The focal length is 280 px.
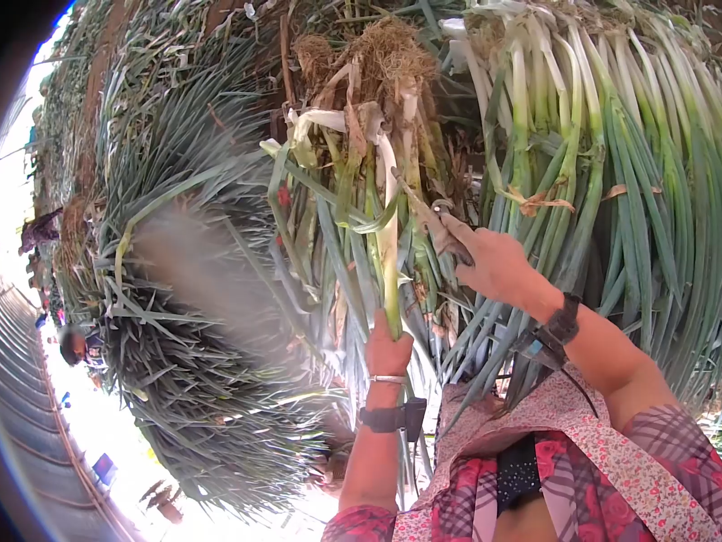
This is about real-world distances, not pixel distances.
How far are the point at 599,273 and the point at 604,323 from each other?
0.241 meters

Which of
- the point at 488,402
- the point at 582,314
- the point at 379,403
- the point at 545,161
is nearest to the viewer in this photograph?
the point at 582,314

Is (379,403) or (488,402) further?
(488,402)

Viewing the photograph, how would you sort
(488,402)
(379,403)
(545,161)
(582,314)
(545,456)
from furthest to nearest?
(488,402), (545,161), (379,403), (582,314), (545,456)

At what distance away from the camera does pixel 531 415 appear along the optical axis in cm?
37.1

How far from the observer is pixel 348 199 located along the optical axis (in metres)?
0.485

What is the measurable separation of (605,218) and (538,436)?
409 millimetres

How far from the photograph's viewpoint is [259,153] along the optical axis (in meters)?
0.689

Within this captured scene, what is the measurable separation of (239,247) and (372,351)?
0.563 meters

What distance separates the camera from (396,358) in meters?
0.387

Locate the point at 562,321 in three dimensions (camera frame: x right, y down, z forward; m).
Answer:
(0.222, 0.057, 0.247)

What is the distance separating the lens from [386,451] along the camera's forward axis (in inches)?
13.50

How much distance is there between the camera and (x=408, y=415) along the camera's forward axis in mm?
366

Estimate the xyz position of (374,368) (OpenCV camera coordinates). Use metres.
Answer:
(0.018, 0.145, 0.398)

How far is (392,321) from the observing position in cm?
43.4

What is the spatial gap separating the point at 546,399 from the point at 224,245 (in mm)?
910

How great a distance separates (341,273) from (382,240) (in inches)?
6.16

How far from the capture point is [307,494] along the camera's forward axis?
4.199ft

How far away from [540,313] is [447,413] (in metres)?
0.409

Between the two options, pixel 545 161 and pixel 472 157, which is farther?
pixel 472 157

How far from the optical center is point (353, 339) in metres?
0.639

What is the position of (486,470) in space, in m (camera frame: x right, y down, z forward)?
(0.129, 0.220, 0.224)

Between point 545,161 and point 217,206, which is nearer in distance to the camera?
point 545,161
